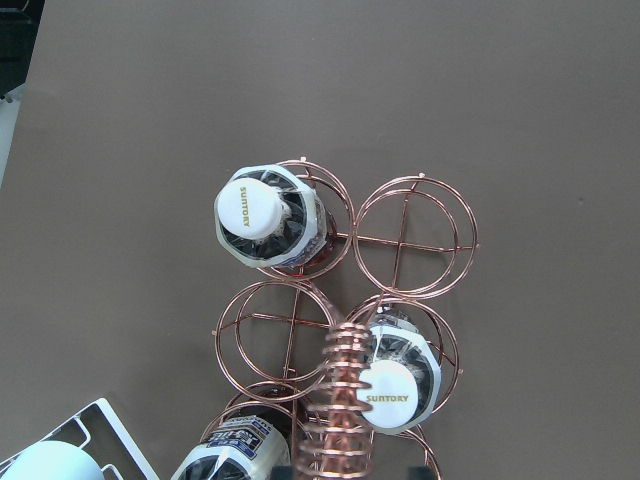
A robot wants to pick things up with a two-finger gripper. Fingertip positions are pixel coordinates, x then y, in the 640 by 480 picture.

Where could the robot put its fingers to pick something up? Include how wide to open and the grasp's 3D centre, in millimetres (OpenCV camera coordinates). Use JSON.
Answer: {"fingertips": [[224, 268], [297, 156]], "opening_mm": 74, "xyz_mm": [-33, -17, 258]}

